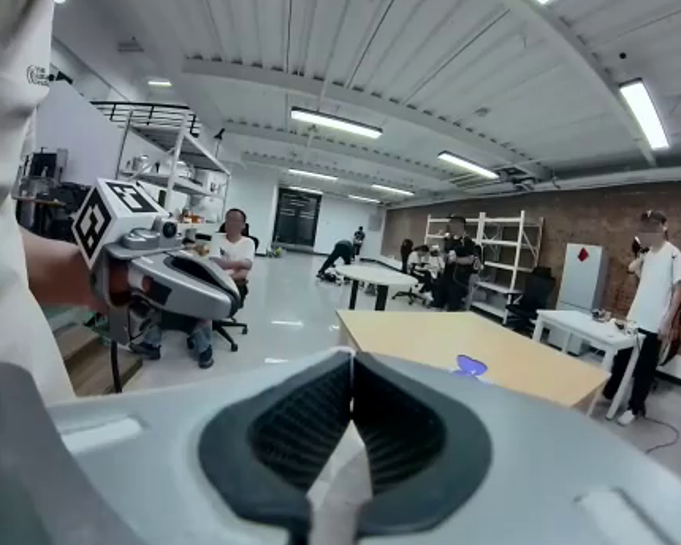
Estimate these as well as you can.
- So how far away from us is the pack at 471,366 in this picture? Say it as you would aloud.
- Seventy-five centimetres
- Need the camera-distance difference: the spot at pixel 371,175 minus the spot at pixel 521,111. Say it as you would aloud.
- Three hundred twenty-seven centimetres
- Estimate the true distance between the spot at pixel 403,119 and the pack at 471,366. Say it as you would aloud.
- Two hundred eighty-nine centimetres
- Distance from camera to the spot at pixel 295,225 minus distance to the spot at pixel 353,57: what is it? Say it as you would aloud.
- Four hundred five centimetres
- dist the spot at pixel 521,111 to the spot at pixel 279,241? Say it as you would aloud.
- Five hundred forty-seven centimetres
- I'd like to know the distance between the spot at pixel 353,57 and the spot at pixel 439,349. Say it as you would aloud.
- Two hundred sixty-two centimetres
- Relative to the spot at pixel 439,349, how far back does the spot at pixel 403,119 sit? Say it as you would aloud.
- One hundred fifty-three centimetres
- How far does the camera sit from the spot at pixel 279,241? Say it as you would aloud.
- Five hundred eighty-eight centimetres
